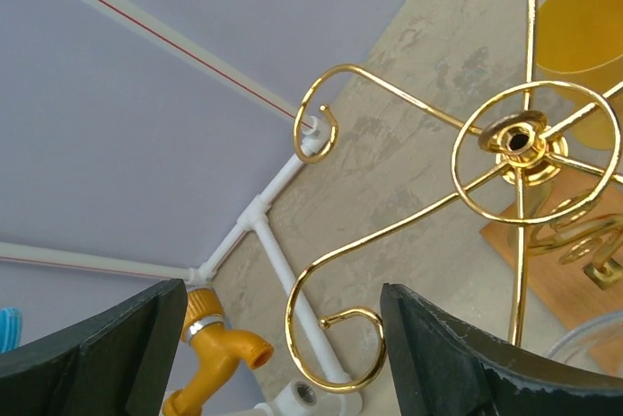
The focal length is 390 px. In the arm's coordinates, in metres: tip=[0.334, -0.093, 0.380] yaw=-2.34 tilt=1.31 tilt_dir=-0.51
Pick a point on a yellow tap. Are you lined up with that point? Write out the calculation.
Yellow tap: at (223, 347)
Going straight down, the gripper lands at: (530, 332)
Gap right in the picture ≈ -0.119 m
Gap up in the picture ≈ -0.019 m
Picture right, in the arm's axes = (cos(yaw), sin(yaw)) = (cos(-2.34), sin(-2.34)) = (-0.696, -0.718)
Picture up, in the arm's axes = (-sin(yaw), cos(yaw)) = (0.718, -0.696)
Move = gap right * picture right + gap up * picture up = -0.119 * (-0.696, -0.718) + (-0.019) * (0.718, -0.696) = (0.069, 0.099) m
New position = tip + move = (0.334, -0.093) + (0.069, 0.099) = (0.403, 0.006) m
Length of the move = sqrt(0.069^2 + 0.099^2) = 0.121 m
Lined up (within 0.02 m)? 0.121 >= 0.02, so no
